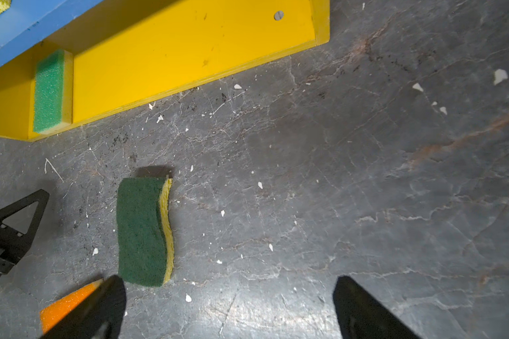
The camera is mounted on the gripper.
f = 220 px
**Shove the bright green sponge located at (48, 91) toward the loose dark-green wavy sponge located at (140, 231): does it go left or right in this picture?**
Right.

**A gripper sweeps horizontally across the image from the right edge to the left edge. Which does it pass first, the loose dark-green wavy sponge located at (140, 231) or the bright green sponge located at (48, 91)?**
The loose dark-green wavy sponge.

